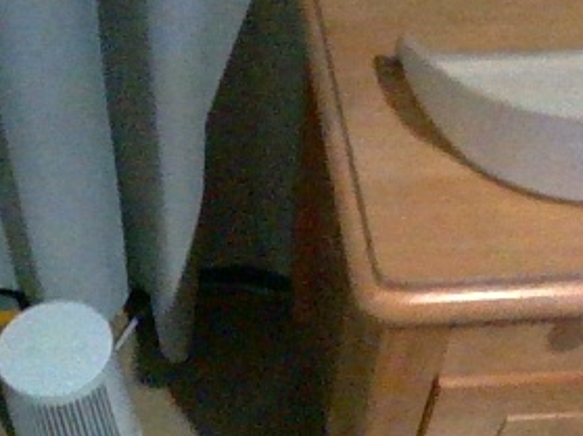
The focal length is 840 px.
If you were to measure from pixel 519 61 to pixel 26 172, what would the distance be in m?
0.45

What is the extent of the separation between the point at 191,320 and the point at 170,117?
299mm

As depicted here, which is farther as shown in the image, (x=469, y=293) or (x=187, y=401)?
(x=187, y=401)

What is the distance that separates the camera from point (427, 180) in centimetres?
47.5

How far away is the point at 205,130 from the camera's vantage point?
0.78 m

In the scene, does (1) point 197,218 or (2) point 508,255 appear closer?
(2) point 508,255

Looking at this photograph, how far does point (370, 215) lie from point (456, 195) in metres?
0.05

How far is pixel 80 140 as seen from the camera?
2.458 ft

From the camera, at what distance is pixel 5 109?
0.72 metres

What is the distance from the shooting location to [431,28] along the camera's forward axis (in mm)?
588

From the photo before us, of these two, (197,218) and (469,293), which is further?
(197,218)

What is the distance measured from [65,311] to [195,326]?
0.867 feet

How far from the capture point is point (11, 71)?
2.264 ft

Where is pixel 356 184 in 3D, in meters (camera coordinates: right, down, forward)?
(0.036, -0.018, 0.471)

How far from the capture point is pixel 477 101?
456 mm

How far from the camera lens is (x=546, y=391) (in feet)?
1.63

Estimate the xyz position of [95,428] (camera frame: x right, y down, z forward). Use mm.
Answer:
(-190, 204, 791)

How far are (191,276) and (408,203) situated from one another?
1.545ft

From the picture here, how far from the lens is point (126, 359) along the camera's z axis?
3.299 feet

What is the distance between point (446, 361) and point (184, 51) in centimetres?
35.4

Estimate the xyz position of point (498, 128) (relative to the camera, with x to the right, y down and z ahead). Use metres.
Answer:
(0.109, -0.047, 0.452)
